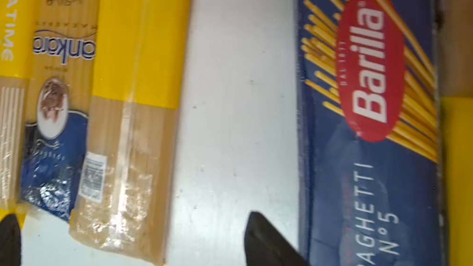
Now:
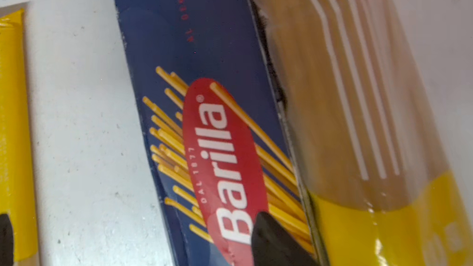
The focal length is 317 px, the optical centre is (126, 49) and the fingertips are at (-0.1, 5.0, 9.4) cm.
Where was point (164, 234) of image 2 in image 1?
[296, 108]
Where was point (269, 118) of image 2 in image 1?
[423, 30]
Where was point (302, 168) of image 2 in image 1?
[443, 75]
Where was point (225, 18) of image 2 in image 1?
out of view
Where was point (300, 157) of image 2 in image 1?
[444, 67]
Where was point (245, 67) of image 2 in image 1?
out of view
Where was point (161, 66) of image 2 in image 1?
out of view
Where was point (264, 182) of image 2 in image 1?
[405, 77]
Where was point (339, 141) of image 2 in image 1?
out of view
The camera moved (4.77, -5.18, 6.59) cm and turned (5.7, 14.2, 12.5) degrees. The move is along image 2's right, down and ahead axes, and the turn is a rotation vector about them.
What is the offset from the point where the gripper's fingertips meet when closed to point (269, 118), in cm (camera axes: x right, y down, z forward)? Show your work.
In image 1: (423, 30)
Lens distortion: small
Corrected for the turn = (423, 30) rotated by (-5.7, -14.2, -12.5) degrees = (294, 17)
Disparity in y = 17 - 118 = -101 px
Pixels from centre = 17 - 49 = -32 px
Depth = (focal length * move down - pixels from centre * move ahead) / disparity = (317 * (-5.18) - (-32) * 6.59) / (-101) = (-1642.06 - (-210.88)) / (-101) = -1431.18 / (-101) = 14.2 cm
Right of the camera ≈ 6.4 cm
Down from the camera ≈ 2.9 cm
From the fingertips = (right, down, depth) - fingertips = (6.4, 2.9, 14.2) - (-0.1, 5.0, 9.4) = (6.5, -2.1, 4.8) cm
Between the fingers? no
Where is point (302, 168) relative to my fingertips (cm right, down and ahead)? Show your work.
In image 1: (443, 75)
Lens distortion: small
Corrected for the turn = (443, 75) rotated by (-5.7, -14.2, -12.5) degrees = (317, 50)
Disparity in y = 50 - 168 = -118 px
Pixels from centre = 50 - 49 = 1 px
Depth = (focal length * move down - pixels from centre * move ahead) / disparity = (317 * (-5.18) - 1 * 6.59) / (-118) = (-1642.06 - 6.59) / (-118) = -1648.65 / (-118) = 14.0 cm
Right of the camera ≈ 7.8 cm
Down from the camera ≈ 5.0 cm
From the fingertips = (right, down, depth) - fingertips = (7.8, 5.0, 14.0) - (-0.1, 5.0, 9.4) = (7.9, 0.0, 4.6) cm
Between the fingers? no
